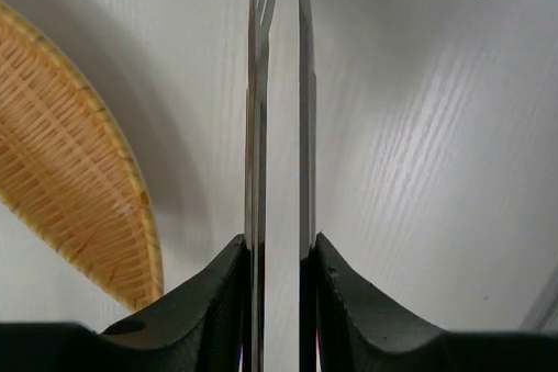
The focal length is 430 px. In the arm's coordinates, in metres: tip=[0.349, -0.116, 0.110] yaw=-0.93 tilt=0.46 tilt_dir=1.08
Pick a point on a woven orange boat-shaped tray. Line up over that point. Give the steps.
Woven orange boat-shaped tray: at (24, 121)
Going straight down, the gripper lands at: (313, 153)
Error right in the image ≈ -0.175 m
Error up in the image ≈ 0.003 m
Image right, in the arm's axes = (cos(yaw), sin(yaw)) = (cos(-0.93), sin(-0.93)) = (0.598, -0.802)
Image up, in the arm's axes = (-sin(yaw), cos(yaw)) = (0.802, 0.598)
Move = error right * image right + error up * image up = -0.175 * (0.598, -0.802) + 0.003 * (0.802, 0.598) = (-0.102, 0.142) m
Goal = tip + move = (0.349, -0.116) + (-0.102, 0.142) = (0.247, 0.026) m
Distance to move = sqrt((-0.102)^2 + 0.142^2) = 0.175 m
Lined up to begin with (within 0.02 m)? 0.175 >= 0.02, so no
